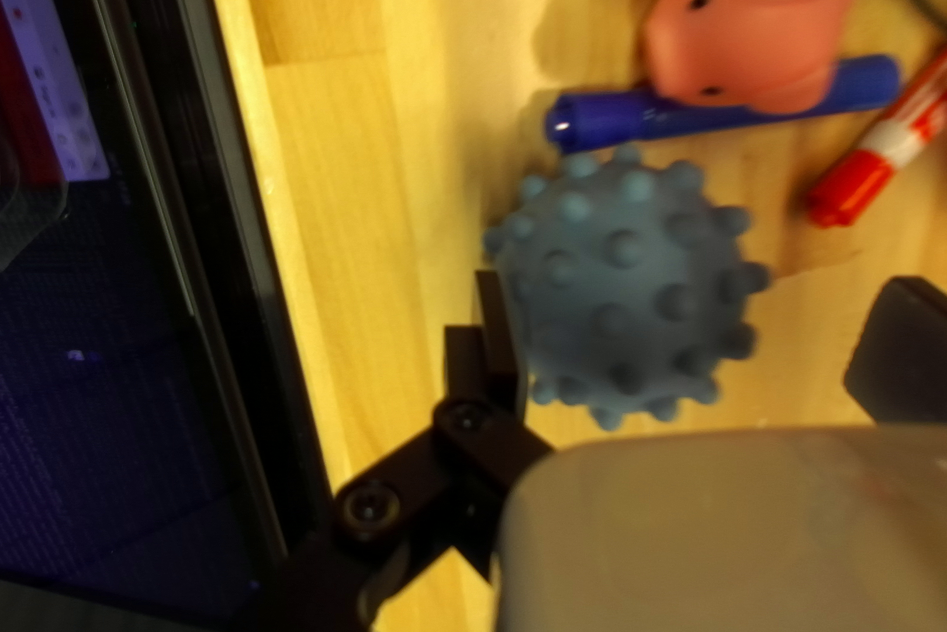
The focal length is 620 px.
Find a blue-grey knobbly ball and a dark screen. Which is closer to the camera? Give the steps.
Blue-grey knobbly ball: pixel (626, 287), depth ≈ 14.7 cm
Dark screen: pixel (37, 340), depth ≈ 19.1 cm
Depths: 14.7 < 19.1
Answer: blue-grey knobbly ball
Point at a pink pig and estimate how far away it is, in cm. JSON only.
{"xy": [744, 52], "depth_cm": 14.4}
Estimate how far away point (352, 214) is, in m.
0.19
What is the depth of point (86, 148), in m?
0.15
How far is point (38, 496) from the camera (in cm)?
23.1
